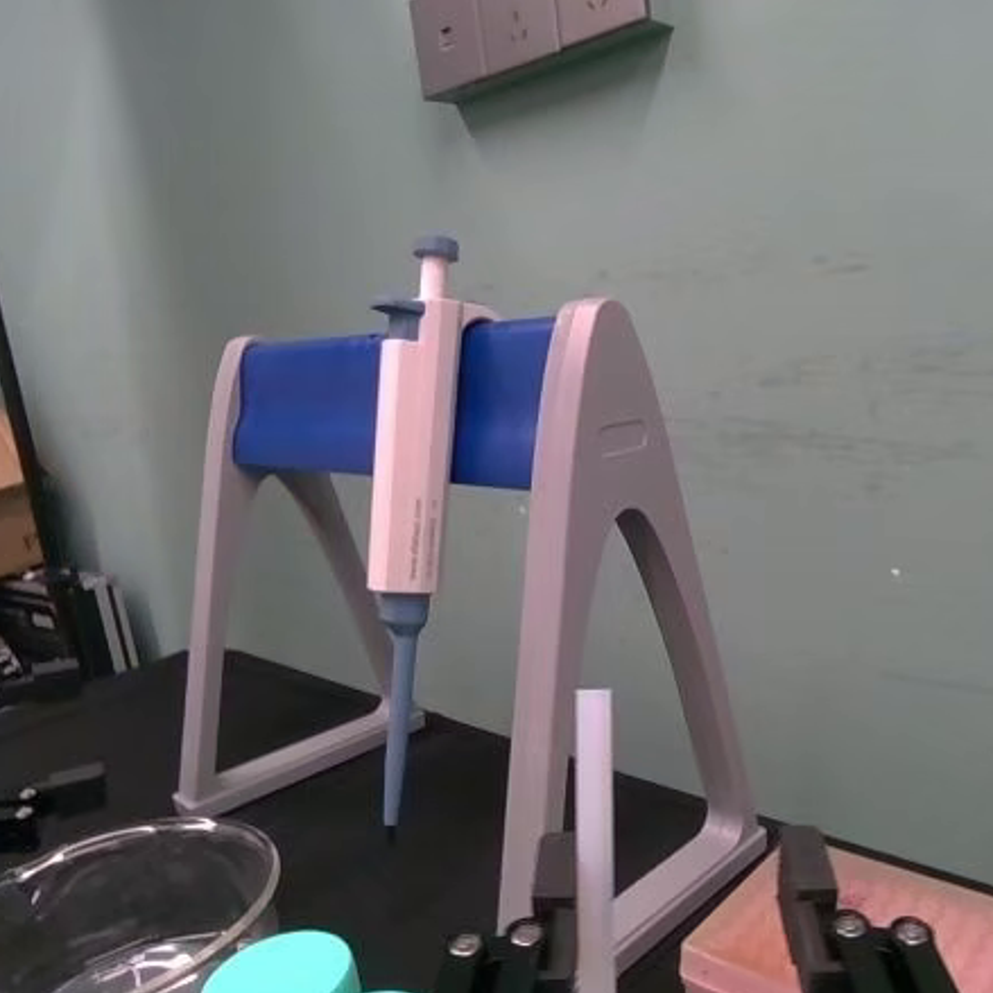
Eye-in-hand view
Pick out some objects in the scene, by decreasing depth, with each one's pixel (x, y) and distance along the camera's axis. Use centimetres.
pipette: [417, 387], 35.7 cm
pipette stand: [564, 410], 32.3 cm

